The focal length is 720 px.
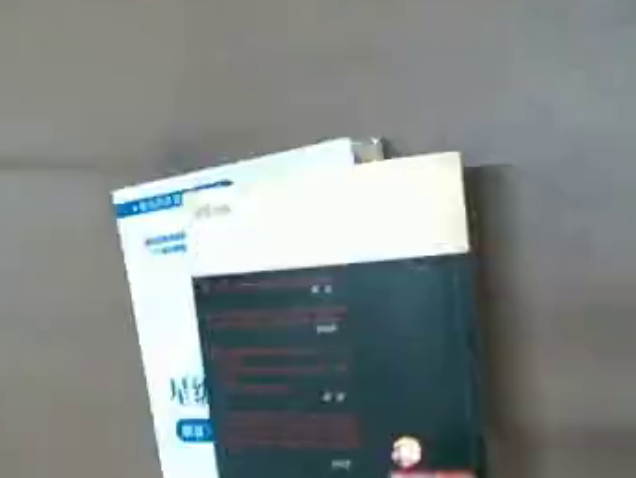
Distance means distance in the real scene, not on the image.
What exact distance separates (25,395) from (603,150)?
1.553 ft

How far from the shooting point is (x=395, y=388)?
0.362 metres

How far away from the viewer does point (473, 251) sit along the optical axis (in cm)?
39.6

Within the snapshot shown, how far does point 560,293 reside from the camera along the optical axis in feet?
1.227

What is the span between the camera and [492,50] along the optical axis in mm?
386

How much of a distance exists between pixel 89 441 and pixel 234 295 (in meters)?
0.229

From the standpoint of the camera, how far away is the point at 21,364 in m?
0.579

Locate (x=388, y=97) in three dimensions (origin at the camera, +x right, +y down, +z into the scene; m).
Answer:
(0.040, -0.079, 0.415)

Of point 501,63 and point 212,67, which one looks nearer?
point 501,63

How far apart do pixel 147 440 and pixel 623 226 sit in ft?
1.170

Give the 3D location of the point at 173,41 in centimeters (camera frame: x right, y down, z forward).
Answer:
(-9.5, -12.9, 48.6)

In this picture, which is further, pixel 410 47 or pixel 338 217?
pixel 410 47

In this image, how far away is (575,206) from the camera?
0.369 metres

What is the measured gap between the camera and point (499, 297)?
390 millimetres

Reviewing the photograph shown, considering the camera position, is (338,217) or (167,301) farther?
(167,301)

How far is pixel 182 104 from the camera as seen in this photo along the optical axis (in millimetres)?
485

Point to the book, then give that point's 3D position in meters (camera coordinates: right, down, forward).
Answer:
[338, 375], at (0.011, 0.073, 0.377)

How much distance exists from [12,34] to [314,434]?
0.389 metres
